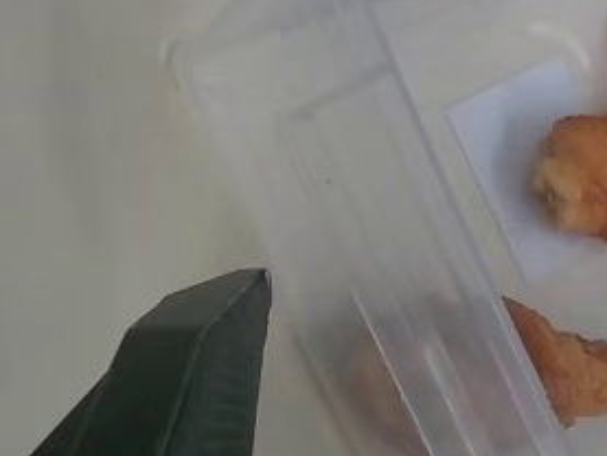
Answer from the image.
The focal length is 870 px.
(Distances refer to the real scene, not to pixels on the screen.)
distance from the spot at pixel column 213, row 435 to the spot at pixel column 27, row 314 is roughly 72 millimetres
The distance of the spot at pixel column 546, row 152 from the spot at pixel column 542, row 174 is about 6 millimetres.
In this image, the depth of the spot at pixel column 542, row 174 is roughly 206 millimetres.
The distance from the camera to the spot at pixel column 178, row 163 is 156 millimetres.
